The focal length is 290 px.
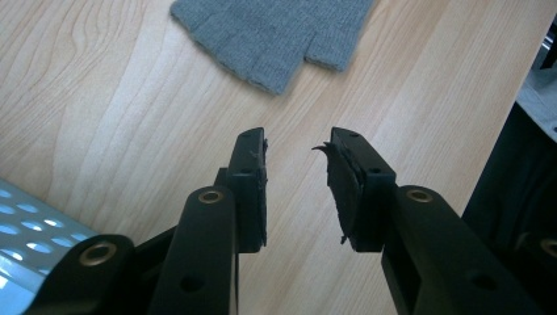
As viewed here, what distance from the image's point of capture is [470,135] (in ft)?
0.680

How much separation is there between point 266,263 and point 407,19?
0.661 feet

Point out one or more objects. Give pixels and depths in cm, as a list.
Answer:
- light blue plastic basket (25, 217): 13.2 cm

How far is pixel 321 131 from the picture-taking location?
7.58 inches

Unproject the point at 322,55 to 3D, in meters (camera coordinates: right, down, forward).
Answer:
(0.029, -0.069, 0.191)

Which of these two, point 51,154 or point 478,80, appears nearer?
point 51,154

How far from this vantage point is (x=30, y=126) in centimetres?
17.0

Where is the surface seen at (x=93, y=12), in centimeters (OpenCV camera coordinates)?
(-11.9, -9.4, 18.2)

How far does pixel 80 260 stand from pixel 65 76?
0.545 feet

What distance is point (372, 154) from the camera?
0.289 feet

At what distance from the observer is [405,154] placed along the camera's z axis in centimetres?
19.9

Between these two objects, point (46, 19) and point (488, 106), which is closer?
point (46, 19)

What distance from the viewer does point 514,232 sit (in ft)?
0.681

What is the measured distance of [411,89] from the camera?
205 millimetres

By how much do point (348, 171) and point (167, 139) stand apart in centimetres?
13.1

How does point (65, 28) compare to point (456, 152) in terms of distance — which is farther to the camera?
point (456, 152)

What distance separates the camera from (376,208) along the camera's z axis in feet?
0.260

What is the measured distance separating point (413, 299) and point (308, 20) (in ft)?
0.596
